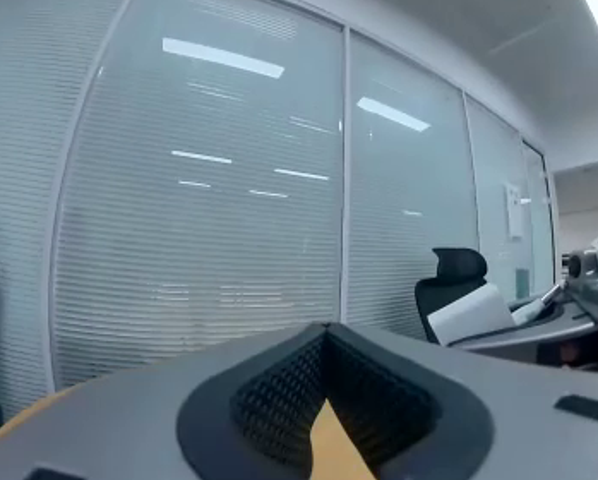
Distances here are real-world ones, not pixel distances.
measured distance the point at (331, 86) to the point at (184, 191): 2.7 ft
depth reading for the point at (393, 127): 4.0 ft
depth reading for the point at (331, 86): 3.5 ft
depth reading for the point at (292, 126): 3.3 ft
